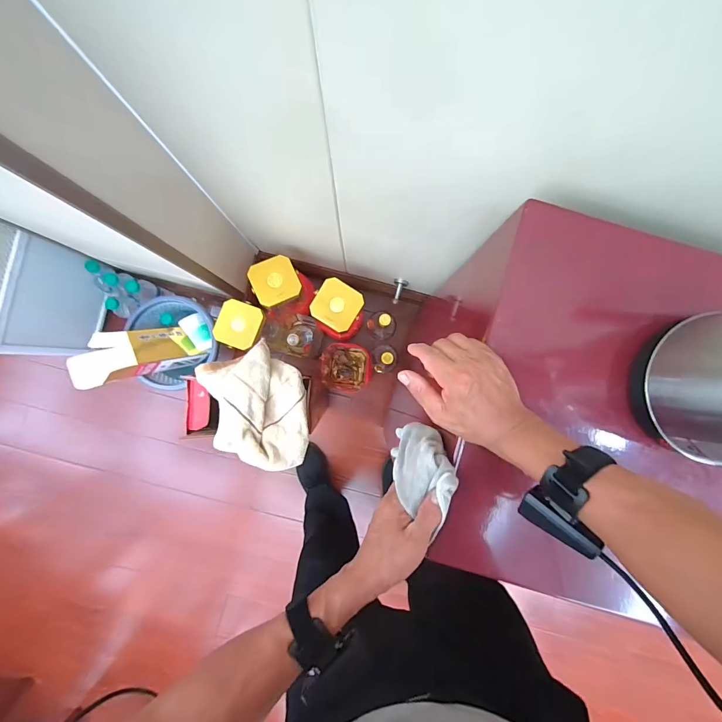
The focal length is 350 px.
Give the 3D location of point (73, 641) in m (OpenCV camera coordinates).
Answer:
(-1.178, 1.149, 1.436)

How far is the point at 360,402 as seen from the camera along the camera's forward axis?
50.29 inches

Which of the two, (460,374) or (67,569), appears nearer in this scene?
(460,374)

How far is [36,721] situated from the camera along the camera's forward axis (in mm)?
1316

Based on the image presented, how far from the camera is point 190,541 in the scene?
183.1cm

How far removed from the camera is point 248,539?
202.4cm

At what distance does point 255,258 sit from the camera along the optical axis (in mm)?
1076

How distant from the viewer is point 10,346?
0.852 m

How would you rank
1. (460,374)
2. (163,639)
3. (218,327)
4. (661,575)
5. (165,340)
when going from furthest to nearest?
1. (163,639)
2. (165,340)
3. (218,327)
4. (460,374)
5. (661,575)

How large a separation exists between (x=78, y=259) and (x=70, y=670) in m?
1.628

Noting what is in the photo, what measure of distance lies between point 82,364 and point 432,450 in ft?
2.853

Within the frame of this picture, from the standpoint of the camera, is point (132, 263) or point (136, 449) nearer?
point (132, 263)

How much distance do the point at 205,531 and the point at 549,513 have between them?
202.8cm

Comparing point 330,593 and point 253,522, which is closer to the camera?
point 330,593

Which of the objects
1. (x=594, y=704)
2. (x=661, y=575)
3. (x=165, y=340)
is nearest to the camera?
(x=661, y=575)

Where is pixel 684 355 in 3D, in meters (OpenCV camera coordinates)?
(0.310, -0.005, 0.335)

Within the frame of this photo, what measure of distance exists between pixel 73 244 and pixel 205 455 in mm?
1380

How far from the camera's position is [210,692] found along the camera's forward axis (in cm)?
29.5

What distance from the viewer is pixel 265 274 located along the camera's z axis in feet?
2.962

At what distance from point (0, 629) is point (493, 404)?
6.668 ft

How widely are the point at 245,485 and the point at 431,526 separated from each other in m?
1.972

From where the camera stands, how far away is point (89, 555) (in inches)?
62.60

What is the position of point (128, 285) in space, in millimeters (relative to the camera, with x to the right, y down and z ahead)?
(-650, -211, 981)
